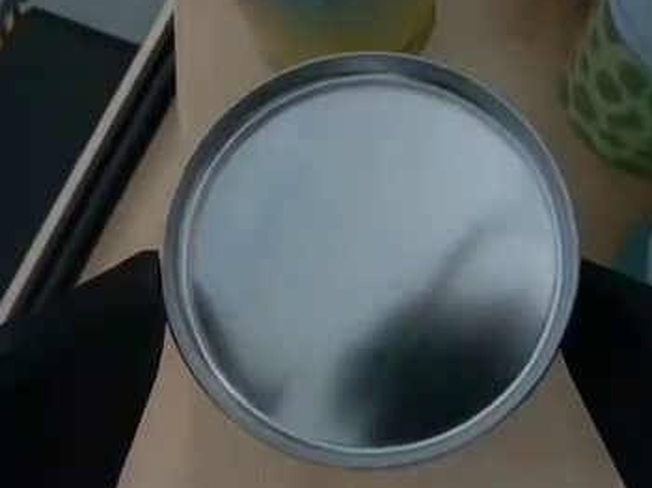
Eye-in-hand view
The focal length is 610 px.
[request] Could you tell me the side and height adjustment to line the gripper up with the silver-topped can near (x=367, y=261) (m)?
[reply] Left 0.002 m / up 0.011 m
